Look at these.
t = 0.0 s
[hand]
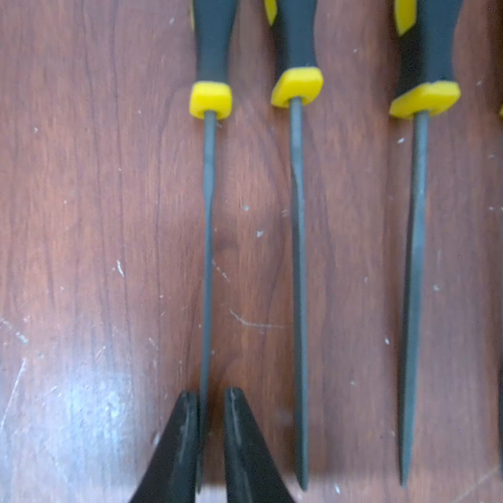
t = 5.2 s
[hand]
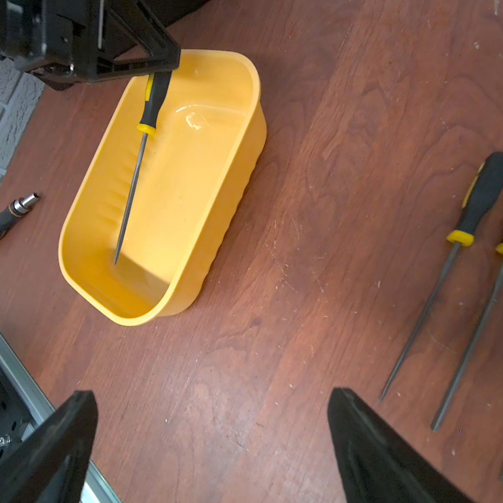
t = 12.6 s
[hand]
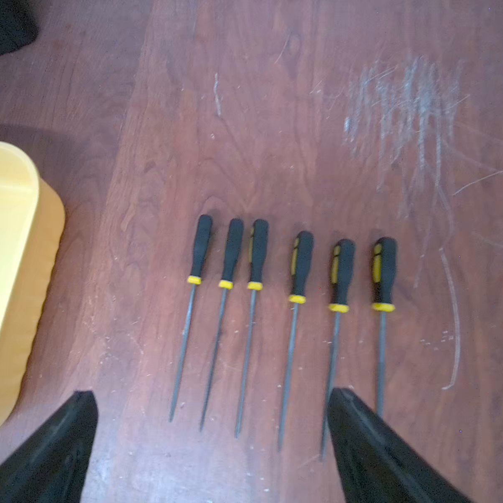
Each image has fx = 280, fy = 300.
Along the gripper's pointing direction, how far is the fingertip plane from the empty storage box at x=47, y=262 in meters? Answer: 0.155 m.
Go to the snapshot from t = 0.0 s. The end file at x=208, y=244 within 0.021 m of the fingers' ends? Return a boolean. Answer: False
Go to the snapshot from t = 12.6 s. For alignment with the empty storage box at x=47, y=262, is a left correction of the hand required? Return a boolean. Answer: True
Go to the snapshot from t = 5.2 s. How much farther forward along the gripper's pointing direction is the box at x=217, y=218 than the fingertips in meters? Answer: 0.166 m.
